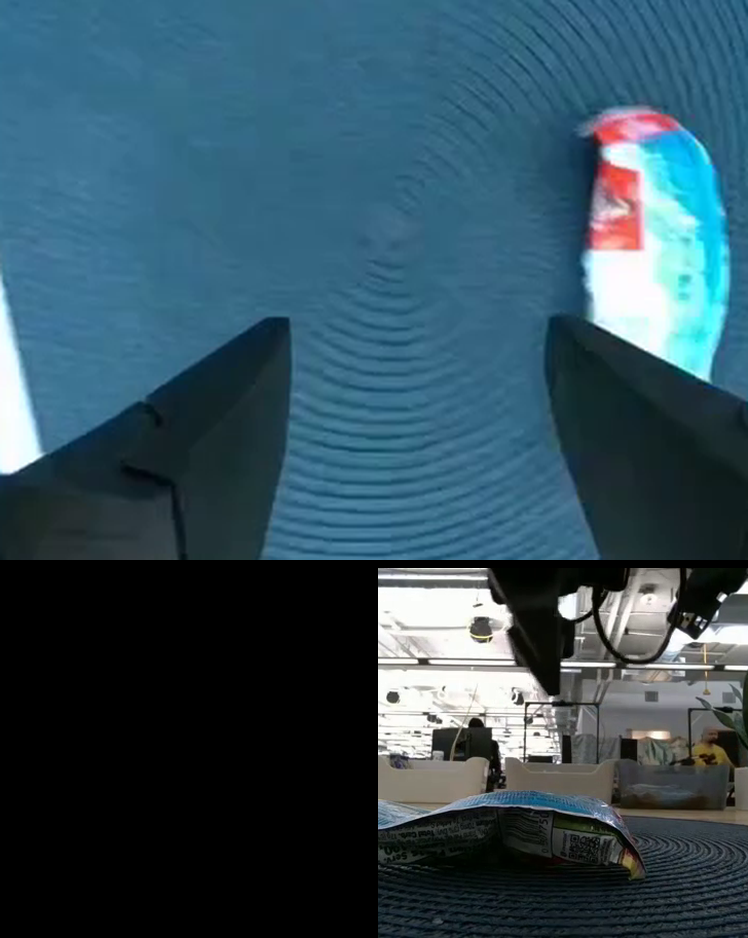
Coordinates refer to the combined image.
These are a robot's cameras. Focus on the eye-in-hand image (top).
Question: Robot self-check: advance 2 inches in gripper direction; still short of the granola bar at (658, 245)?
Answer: yes

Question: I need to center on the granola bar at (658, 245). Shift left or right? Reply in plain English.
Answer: The granola bar at (658, 245) lies to the gripper's right.

